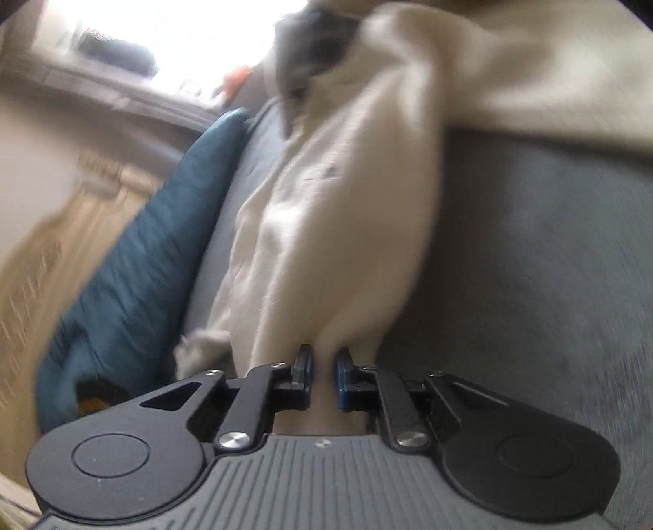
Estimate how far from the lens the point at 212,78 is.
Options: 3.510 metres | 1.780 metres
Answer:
1.780 metres
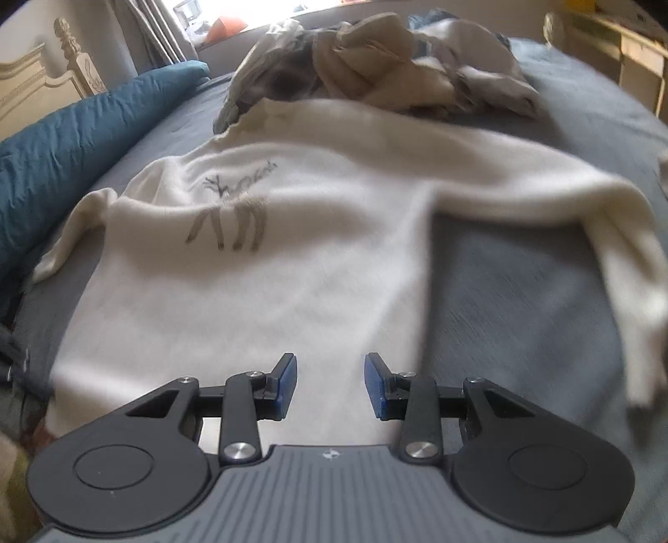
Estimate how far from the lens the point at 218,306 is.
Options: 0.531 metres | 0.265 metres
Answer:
0.265 metres
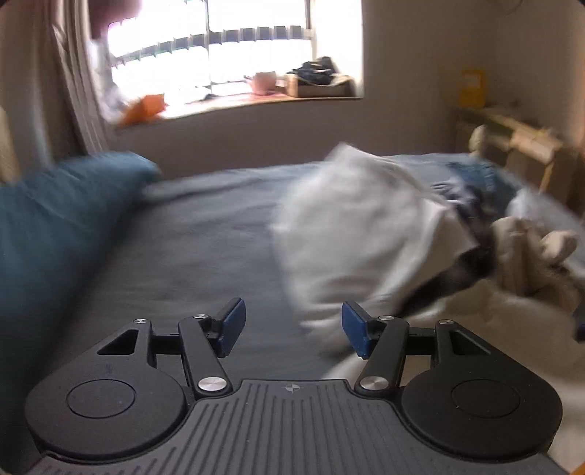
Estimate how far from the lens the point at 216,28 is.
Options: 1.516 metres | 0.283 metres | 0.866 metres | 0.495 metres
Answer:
1.516 metres
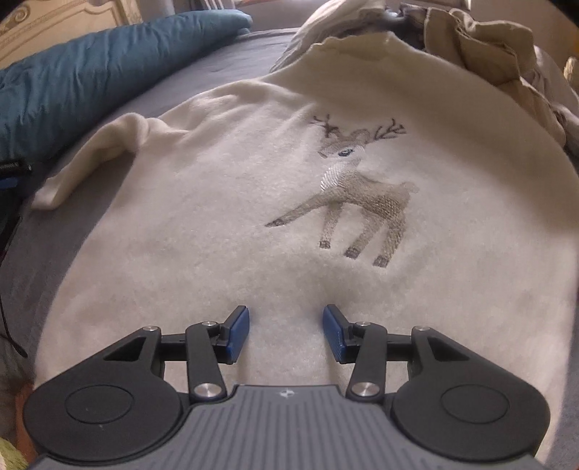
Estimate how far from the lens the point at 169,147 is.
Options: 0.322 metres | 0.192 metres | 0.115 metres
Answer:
0.322 metres
